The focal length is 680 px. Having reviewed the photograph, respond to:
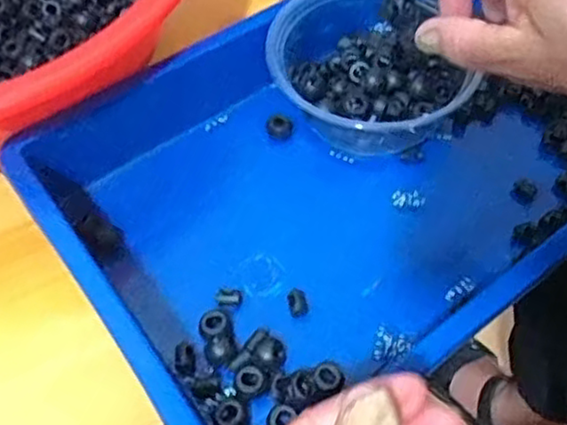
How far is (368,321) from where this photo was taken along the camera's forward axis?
38.9 cm

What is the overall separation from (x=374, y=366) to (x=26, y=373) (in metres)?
0.191

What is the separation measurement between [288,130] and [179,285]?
0.128 m

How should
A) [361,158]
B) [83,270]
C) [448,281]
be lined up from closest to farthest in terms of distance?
[83,270]
[448,281]
[361,158]

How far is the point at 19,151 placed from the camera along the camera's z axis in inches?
15.62

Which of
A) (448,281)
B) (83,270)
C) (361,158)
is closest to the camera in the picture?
(83,270)

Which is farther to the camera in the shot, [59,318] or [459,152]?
[459,152]

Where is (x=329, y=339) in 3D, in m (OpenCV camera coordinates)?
(0.026, 0.070, 0.385)

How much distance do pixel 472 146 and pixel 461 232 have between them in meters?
0.070

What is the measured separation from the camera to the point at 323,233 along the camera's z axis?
0.426 metres

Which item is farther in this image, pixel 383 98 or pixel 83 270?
pixel 383 98

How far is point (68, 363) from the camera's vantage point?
39.1cm

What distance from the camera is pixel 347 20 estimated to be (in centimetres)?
48.2

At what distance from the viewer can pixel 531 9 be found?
27.8cm

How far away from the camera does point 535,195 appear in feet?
1.413

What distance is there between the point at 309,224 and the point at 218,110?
107mm

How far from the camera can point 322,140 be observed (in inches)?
17.90

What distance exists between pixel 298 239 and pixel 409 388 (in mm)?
181

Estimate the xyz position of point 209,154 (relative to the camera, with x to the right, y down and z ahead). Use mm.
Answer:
(-49, -39, 460)

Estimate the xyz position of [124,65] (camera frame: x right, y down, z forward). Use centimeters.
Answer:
(-9.5, -8.9, 41.3)

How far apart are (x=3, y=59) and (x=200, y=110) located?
14.4 centimetres

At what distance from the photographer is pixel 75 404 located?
1.243 feet

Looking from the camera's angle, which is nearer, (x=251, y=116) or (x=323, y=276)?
(x=323, y=276)
